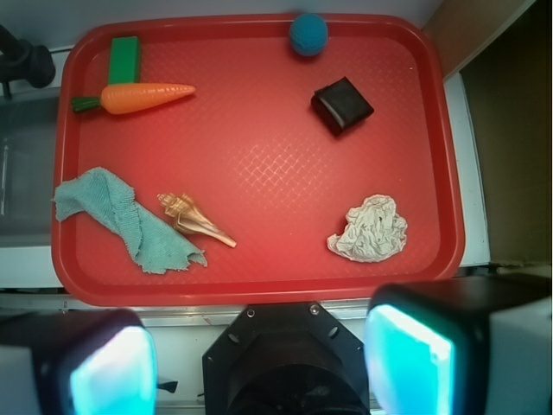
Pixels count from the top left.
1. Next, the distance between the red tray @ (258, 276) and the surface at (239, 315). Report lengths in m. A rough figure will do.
0.04 m
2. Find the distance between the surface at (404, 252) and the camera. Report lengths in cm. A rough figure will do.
29 cm
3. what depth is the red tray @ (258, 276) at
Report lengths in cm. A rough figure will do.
28 cm
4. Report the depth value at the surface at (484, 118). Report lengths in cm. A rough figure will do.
29 cm
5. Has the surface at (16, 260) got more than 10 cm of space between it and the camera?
Yes
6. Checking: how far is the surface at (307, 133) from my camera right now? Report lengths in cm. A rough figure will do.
29 cm
